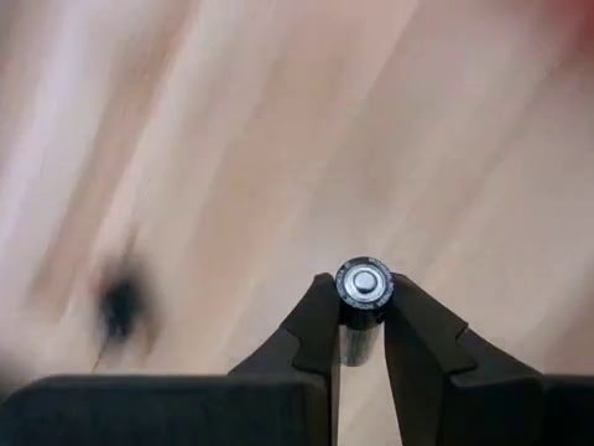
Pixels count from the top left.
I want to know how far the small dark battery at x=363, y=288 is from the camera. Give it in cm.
8.8

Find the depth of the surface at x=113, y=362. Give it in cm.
23.4

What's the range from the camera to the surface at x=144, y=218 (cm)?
21.5

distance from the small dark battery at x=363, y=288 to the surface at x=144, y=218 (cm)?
15.8

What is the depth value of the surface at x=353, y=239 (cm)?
20.2

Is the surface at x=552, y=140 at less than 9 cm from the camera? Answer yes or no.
no

